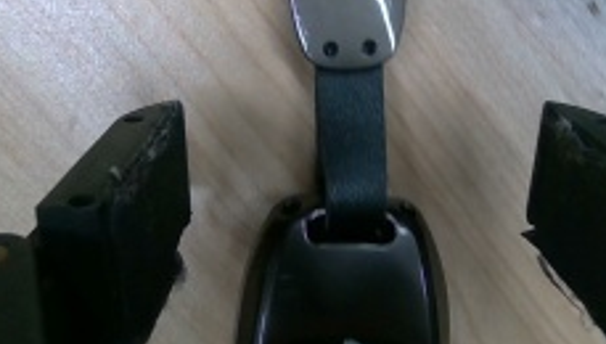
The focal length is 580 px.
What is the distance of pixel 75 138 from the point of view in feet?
0.369

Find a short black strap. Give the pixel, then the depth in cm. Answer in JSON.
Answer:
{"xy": [350, 128], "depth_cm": 8.9}

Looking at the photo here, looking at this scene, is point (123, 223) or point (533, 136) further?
point (533, 136)

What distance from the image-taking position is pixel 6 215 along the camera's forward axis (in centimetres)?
11.7

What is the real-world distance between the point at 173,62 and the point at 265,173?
28 millimetres

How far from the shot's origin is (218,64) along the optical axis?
10.9 centimetres

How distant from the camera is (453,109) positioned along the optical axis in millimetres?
112

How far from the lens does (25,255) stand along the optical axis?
66 millimetres

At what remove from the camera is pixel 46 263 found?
68mm

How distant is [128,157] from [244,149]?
4.1 centimetres

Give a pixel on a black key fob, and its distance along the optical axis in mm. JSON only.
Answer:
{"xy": [345, 332], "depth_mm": 94}

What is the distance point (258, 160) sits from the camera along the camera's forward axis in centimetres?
11.4

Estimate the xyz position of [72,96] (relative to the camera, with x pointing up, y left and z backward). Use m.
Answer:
(0.015, 0.044, -0.110)

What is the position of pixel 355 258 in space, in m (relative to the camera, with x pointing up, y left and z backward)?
(-0.013, -0.008, -0.090)

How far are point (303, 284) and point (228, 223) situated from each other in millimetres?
32

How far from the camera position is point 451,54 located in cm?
10.9

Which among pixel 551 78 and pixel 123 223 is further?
pixel 551 78

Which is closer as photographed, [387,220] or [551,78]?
[387,220]
